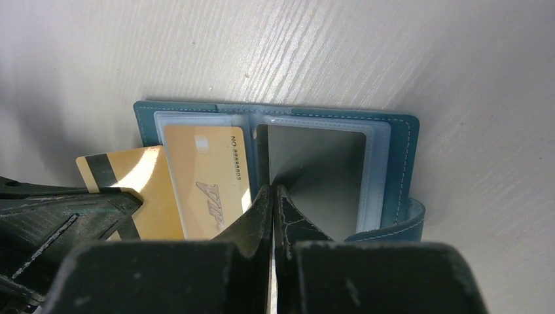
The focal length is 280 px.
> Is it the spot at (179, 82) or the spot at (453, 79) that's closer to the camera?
spot at (453, 79)
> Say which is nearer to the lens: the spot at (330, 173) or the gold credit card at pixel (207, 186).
spot at (330, 173)
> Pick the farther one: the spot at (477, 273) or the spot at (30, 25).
spot at (30, 25)
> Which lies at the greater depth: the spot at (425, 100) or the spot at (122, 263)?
spot at (425, 100)
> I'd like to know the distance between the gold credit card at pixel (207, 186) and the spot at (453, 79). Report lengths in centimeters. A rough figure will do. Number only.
14
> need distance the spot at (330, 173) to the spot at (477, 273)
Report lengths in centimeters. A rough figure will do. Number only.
9
